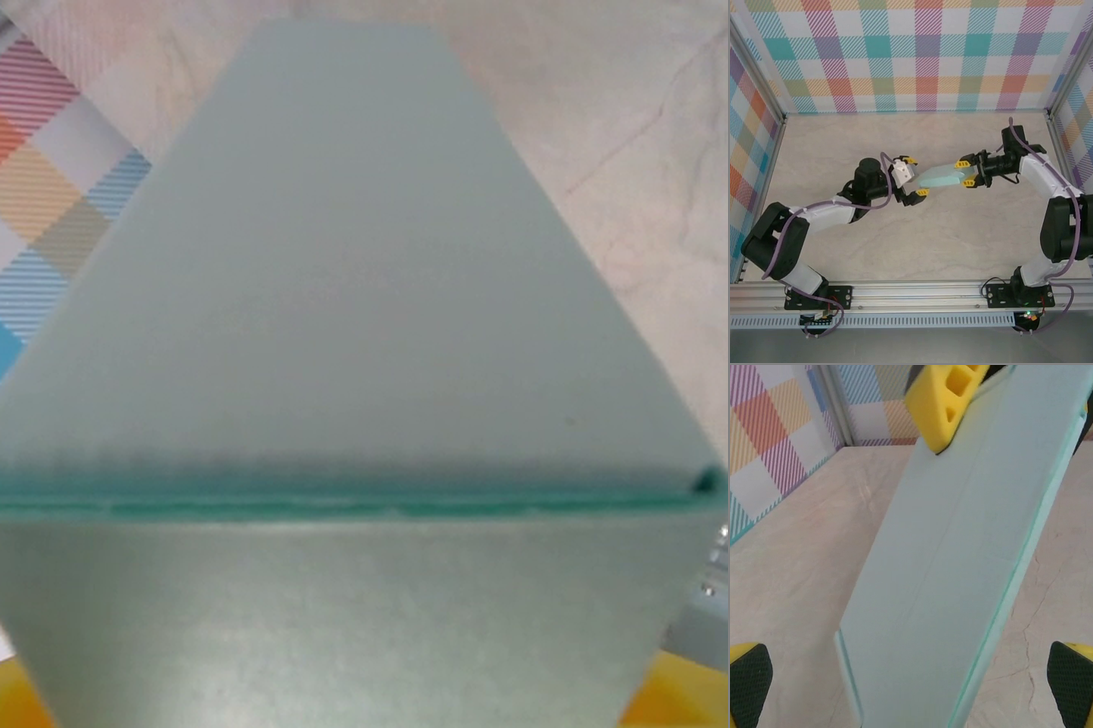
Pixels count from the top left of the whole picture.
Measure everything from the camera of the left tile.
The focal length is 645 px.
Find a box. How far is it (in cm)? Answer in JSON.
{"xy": [346, 328], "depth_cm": 5.2}
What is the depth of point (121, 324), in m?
0.05
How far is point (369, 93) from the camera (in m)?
0.08
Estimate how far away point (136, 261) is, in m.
0.06
